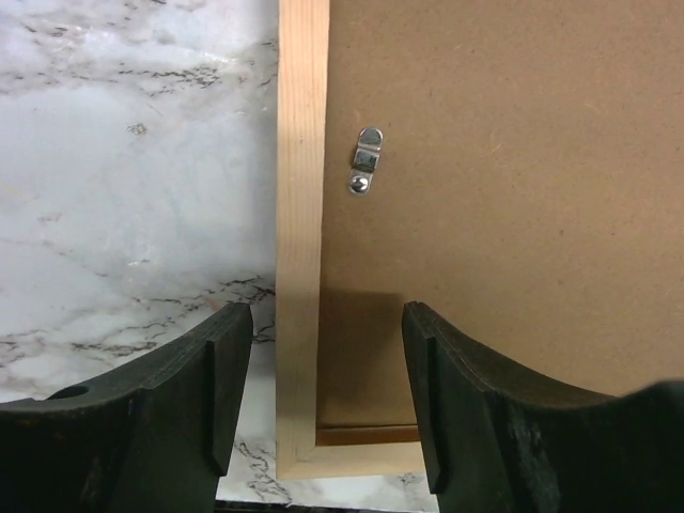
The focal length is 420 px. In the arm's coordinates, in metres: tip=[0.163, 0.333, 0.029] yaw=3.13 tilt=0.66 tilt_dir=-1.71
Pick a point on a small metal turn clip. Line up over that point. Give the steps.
Small metal turn clip: pixel (367, 155)
Going straight down, the gripper lands at: (326, 307)
Offset right in the picture: about 0.014 m
Offset up in the picture: about 0.054 m
Picture right, in the arm's axes = (cos(yaw), sin(yaw)) = (cos(3.13), sin(3.13)) = (-1.000, 0.012)
Picture up, in the arm's axes = (-sin(yaw), cos(yaw)) = (-0.012, -1.000)
Move = offset right * picture right + offset up * picture up = 0.014 * (-1.000, 0.012) + 0.054 * (-0.012, -1.000) = (-0.015, -0.054) m
New position = tip + move = (0.163, 0.333) + (-0.015, -0.054) = (0.148, 0.279) m
Distance to move = sqrt((-0.015)^2 + (-0.054)^2) = 0.056 m
Already lined up (within 0.02 m)? 0.056 >= 0.02, so no
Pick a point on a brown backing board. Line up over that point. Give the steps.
Brown backing board: pixel (521, 211)
Going straight down, the gripper lands at: (326, 307)
Offset right in the picture: about 0.073 m
Offset up in the picture: about 0.034 m
Picture right, in the arm's axes = (cos(yaw), sin(yaw)) = (cos(3.13), sin(3.13)) = (-1.000, 0.012)
Picture up, in the arm's axes = (-sin(yaw), cos(yaw)) = (-0.012, -1.000)
Move = offset right * picture right + offset up * picture up = 0.073 * (-1.000, 0.012) + 0.034 * (-0.012, -1.000) = (-0.073, -0.033) m
New position = tip + move = (0.163, 0.333) + (-0.073, -0.033) = (0.090, 0.300) m
Distance to move = sqrt((-0.073)^2 + (-0.033)^2) = 0.080 m
Already lined up (within 0.02 m)? 0.080 >= 0.02, so no
